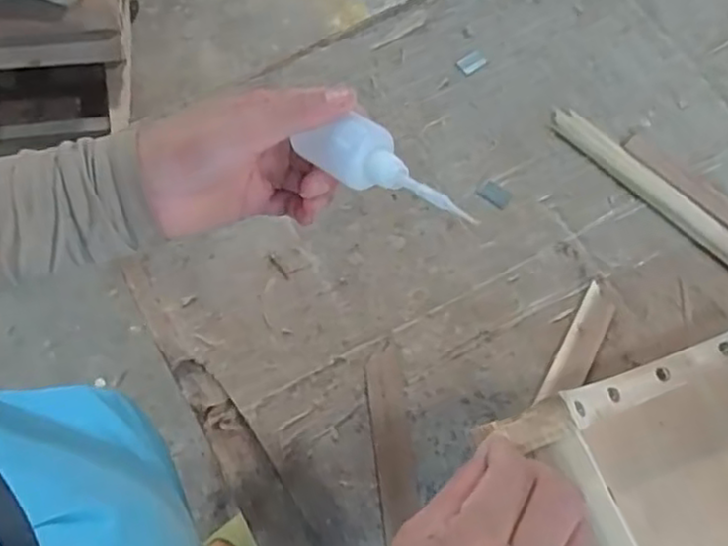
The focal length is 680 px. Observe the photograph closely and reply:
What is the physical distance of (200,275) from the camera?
1.616 ft

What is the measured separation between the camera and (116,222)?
1.067 feet

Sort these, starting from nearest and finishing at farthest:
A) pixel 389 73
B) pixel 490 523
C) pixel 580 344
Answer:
1. pixel 490 523
2. pixel 580 344
3. pixel 389 73

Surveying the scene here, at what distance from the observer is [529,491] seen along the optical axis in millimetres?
274

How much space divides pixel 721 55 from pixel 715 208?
5.70 inches

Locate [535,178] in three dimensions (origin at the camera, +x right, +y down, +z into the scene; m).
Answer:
(0.133, -0.074, 0.533)

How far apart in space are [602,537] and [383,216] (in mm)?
280

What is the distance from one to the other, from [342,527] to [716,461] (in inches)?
9.72

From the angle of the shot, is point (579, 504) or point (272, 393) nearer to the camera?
point (579, 504)

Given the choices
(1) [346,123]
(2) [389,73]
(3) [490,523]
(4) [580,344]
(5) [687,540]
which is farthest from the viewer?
(2) [389,73]

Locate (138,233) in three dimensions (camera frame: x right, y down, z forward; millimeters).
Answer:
(-111, -19, 336)

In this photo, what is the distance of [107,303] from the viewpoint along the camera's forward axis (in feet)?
4.333

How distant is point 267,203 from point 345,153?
0.241 feet

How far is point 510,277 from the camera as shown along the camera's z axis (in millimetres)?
499

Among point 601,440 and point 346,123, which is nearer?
point 346,123

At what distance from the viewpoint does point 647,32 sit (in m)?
0.582

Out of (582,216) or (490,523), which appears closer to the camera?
(490,523)

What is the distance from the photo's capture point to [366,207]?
51.6cm

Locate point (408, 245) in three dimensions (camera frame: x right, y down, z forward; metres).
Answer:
(0.033, -0.020, 0.507)

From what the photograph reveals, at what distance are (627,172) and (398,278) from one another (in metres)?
0.203

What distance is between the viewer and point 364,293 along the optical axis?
0.493 meters

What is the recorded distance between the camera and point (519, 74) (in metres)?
0.568

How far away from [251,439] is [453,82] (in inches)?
12.82
